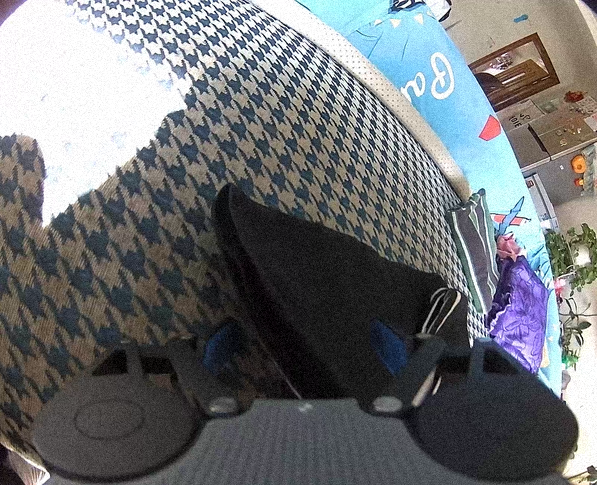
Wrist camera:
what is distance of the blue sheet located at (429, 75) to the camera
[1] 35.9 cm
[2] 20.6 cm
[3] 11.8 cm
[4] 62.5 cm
[1]

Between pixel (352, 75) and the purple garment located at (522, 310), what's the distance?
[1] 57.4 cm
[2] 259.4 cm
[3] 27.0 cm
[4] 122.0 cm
[1]

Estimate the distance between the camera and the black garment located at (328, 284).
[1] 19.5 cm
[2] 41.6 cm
[1]

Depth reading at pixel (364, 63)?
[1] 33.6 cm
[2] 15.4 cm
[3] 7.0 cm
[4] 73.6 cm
[1]

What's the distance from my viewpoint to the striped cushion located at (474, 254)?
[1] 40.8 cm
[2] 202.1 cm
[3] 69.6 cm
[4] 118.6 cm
[1]

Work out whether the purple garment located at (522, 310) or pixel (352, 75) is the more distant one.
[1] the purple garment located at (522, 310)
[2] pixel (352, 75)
[1]

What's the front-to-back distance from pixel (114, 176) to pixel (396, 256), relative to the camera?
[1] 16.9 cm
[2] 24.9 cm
[1]

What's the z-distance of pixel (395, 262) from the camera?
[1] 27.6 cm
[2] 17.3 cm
[1]

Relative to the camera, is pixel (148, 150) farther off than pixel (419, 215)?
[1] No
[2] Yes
[1]

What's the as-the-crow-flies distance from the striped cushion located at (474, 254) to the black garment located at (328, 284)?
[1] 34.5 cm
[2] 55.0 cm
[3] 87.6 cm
[1]

